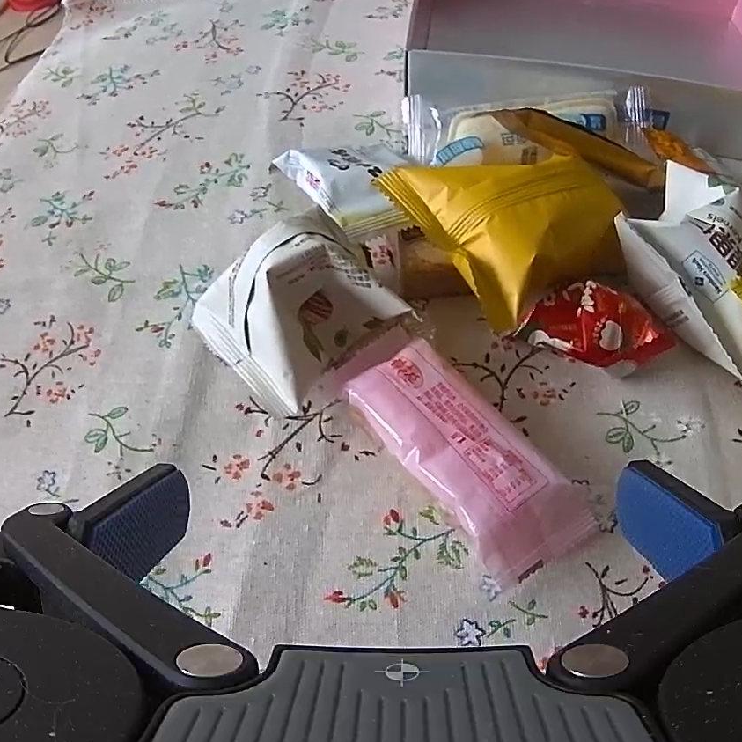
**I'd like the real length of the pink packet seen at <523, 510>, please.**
about 8.9 cm

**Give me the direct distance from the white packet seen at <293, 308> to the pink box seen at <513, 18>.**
about 30.4 cm

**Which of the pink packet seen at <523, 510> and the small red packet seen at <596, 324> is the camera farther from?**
the small red packet

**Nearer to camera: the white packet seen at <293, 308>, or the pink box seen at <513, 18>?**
the white packet

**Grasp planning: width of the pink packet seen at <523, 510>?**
about 3.5 cm

